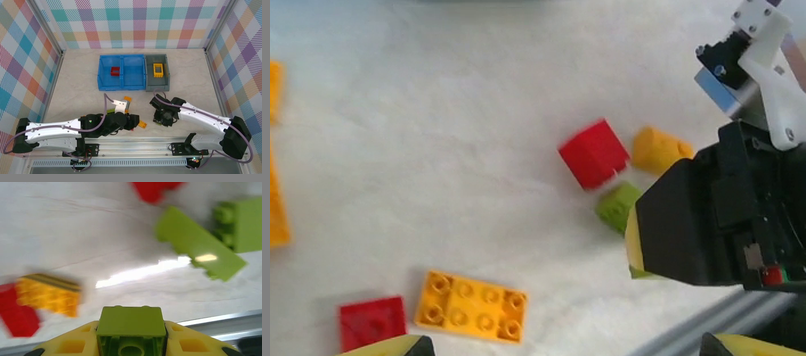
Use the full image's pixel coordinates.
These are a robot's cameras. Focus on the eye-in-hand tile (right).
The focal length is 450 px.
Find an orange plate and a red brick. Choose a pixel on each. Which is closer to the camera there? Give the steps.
Orange plate: at (474, 305), depth: about 26.0 cm
Red brick: at (593, 152), depth: about 32.8 cm
Depths: 26.0 < 32.8
Closer: orange plate
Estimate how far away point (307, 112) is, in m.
0.271
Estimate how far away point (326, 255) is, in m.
0.250
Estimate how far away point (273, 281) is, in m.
0.233
